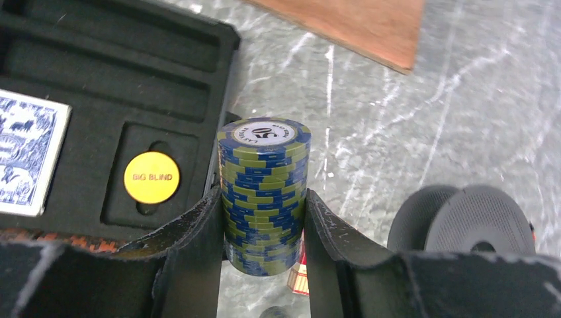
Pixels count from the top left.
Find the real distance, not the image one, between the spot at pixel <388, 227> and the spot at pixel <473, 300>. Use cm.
around 39.7 cm
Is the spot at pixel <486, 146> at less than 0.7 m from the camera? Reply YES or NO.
YES
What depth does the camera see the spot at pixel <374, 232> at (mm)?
around 389 mm
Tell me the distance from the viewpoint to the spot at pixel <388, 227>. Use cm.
around 39.7 cm
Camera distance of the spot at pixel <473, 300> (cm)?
around 3.0 cm
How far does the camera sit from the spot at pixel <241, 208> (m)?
around 0.116 m
